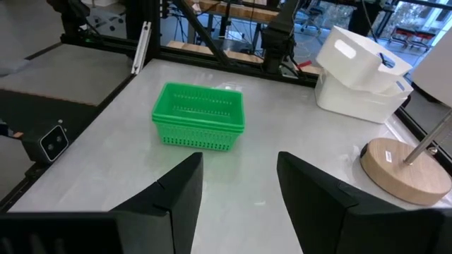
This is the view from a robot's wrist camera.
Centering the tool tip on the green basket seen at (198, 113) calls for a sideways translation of 0.067 m to the left.
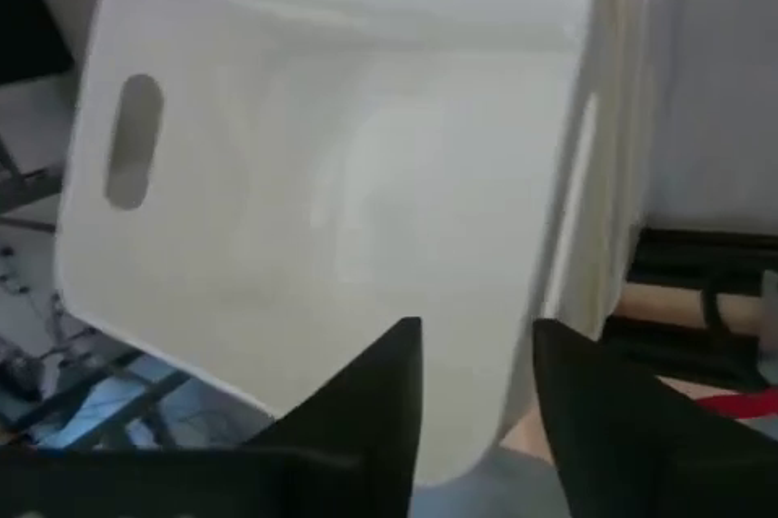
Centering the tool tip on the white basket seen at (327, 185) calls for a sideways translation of 0.069 m to the left.
